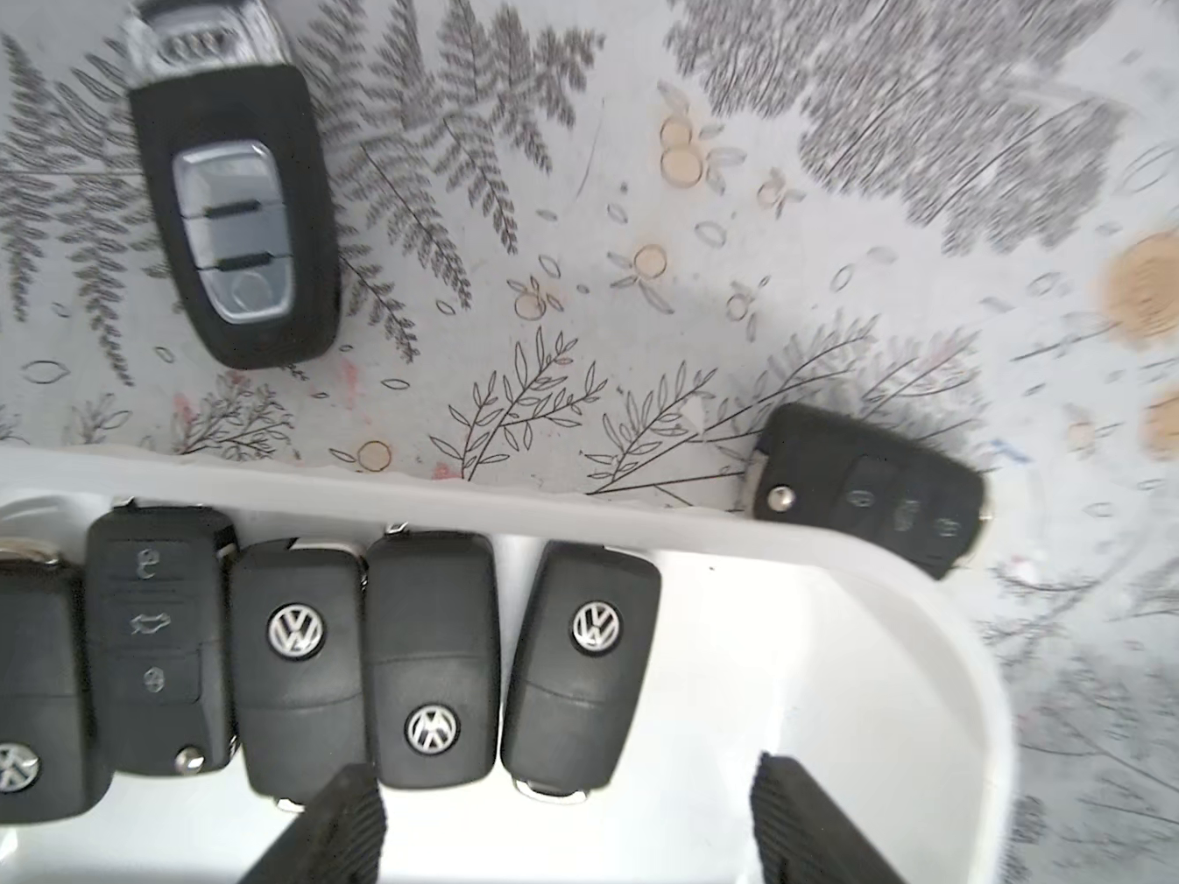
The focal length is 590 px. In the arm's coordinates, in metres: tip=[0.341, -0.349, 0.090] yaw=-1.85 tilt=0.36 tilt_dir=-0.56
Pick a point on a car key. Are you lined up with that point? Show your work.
Car key: pixel (582, 667)
Going straight down, the gripper lands at: (536, 637)
Offset right in the picture ≈ 0.012 m
Offset up in the picture ≈ -0.008 m
Picture right, in the arm's axes = (cos(yaw), sin(yaw)) = (cos(-1.85), sin(-1.85)) = (-0.276, -0.961)
Picture up, in the arm's axes = (-sin(yaw), cos(yaw)) = (0.961, -0.276)
Move = offset right × picture right + offset up × picture up = 0.012 × (-0.276, -0.961) + (-0.008) × (0.961, -0.276) = (-0.011, -0.009) m
Target = tip + move = (0.341, -0.349) + (-0.011, -0.009) = (0.330, -0.358) m
Length of the move = √((-0.011)² + (-0.009)²) = 0.014 m
Lined up (within 0.02 m)? 0.014 < 0.02, so yes
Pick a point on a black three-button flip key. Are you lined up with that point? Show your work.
Black three-button flip key: pixel (866, 489)
Going straight down, the gripper lands at: (536, 637)
Offset right in the picture ≈ 0.085 m
Offset up in the picture ≈ 0.035 m
Picture right, in the arm's axes = (cos(yaw), sin(yaw)) = (cos(-1.85), sin(-1.85)) = (-0.276, -0.961)
Picture up, in the arm's axes = (-sin(yaw), cos(yaw)) = (0.961, -0.276)
Move = offset right × picture right + offset up × picture up = 0.085 × (-0.276, -0.961) + 0.035 × (0.961, -0.276) = (0.010, -0.091) m
Target = tip + move = (0.341, -0.349) + (0.010, -0.091) = (0.351, -0.440) m
Length of the move = √(0.010² + (-0.091)²) = 0.092 m
Lined up (within 0.02 m)? 0.092 ≥ 0.02, so no
